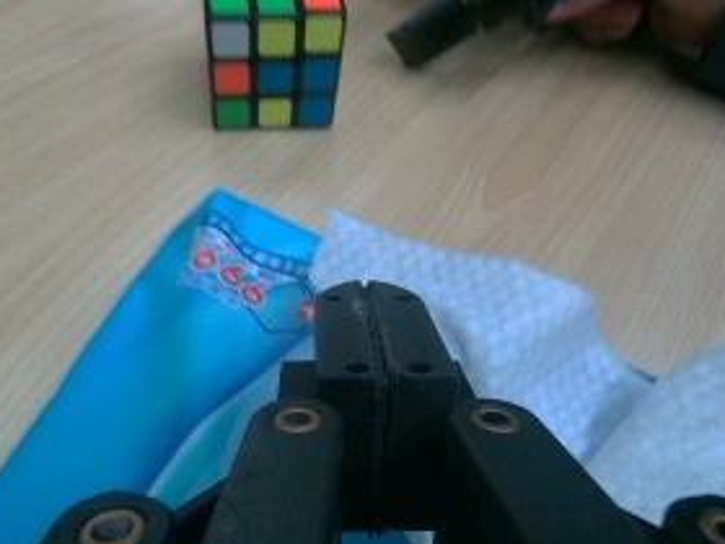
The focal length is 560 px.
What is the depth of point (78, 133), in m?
0.252
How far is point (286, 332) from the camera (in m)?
0.132
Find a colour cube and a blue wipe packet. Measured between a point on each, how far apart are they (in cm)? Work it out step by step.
Colour cube: at (275, 37), depth ≈ 22.4 cm
Blue wipe packet: at (208, 317), depth ≈ 13.0 cm
Gap across the image ≈ 11.1 cm
Depth gap = 22.4 - 13.0 = 9.4 cm
Total distance = √(gap across the image² + depth gap²) = √(11.1² + 9.4²) = 14.5 cm
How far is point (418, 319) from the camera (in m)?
0.095
